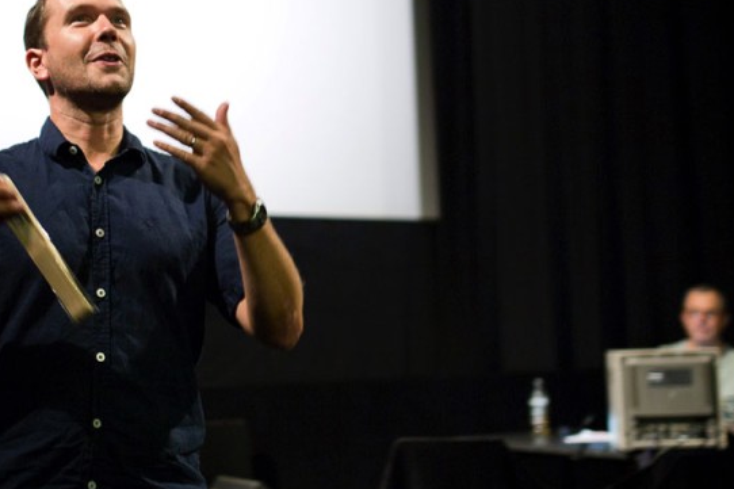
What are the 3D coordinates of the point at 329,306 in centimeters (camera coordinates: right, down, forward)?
(-15, 25, 464)

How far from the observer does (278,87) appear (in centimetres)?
441

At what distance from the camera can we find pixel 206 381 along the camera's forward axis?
4.31 meters

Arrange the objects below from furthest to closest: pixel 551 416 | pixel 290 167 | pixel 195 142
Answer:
pixel 551 416, pixel 290 167, pixel 195 142

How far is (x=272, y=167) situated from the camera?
437cm

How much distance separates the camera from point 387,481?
10.0ft

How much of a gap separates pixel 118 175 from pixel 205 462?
2.61 meters

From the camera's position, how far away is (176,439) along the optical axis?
1.51m

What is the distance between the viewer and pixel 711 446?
13.2 ft

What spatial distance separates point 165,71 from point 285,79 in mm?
553

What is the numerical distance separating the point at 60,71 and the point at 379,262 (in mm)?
3238

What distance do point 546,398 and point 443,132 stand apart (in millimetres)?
1257

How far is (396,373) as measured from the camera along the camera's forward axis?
4784mm

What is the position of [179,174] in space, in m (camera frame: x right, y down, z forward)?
(-0.28, -0.10, 1.68)

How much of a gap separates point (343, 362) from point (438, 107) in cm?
120

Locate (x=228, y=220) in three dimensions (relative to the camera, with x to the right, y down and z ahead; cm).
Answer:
(-19, -3, 156)

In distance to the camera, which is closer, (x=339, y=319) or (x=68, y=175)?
(x=68, y=175)

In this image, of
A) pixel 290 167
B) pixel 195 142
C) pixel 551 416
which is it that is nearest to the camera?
pixel 195 142

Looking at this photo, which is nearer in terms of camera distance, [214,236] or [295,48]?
[214,236]

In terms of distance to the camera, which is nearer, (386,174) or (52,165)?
(52,165)

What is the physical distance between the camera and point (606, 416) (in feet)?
17.7

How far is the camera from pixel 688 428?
4.10 m

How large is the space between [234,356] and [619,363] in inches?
56.1
